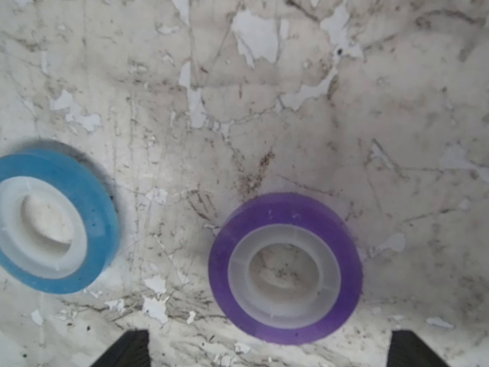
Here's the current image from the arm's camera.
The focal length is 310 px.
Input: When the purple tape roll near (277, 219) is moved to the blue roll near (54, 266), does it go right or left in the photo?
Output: Left
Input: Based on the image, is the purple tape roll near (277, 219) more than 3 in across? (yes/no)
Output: No
